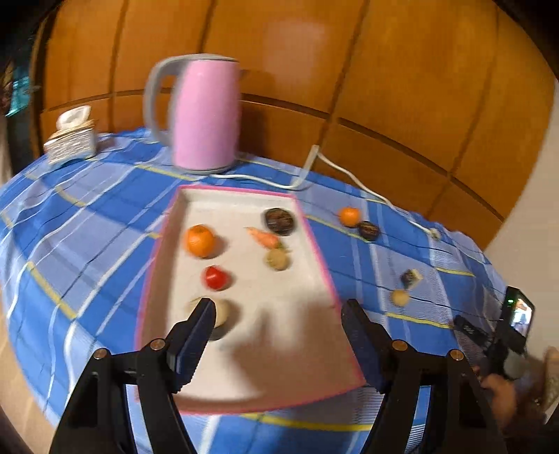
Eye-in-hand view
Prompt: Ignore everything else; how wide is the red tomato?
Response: 0.027 meters

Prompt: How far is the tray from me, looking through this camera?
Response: 0.189 meters

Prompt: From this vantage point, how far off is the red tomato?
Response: 0.210 meters

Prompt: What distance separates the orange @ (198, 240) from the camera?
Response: 0.229 meters

